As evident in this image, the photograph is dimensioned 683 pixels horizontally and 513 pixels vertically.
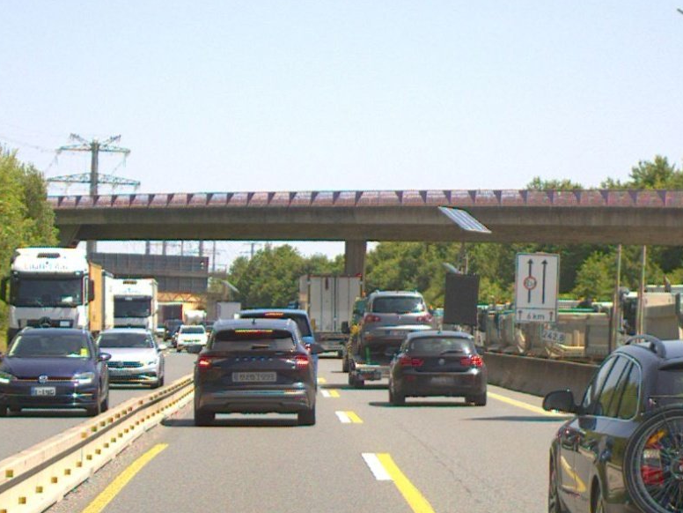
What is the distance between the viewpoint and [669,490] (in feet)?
52.6

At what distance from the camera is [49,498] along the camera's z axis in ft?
74.2

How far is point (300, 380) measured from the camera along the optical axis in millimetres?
44067

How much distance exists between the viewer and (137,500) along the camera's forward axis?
25.6m
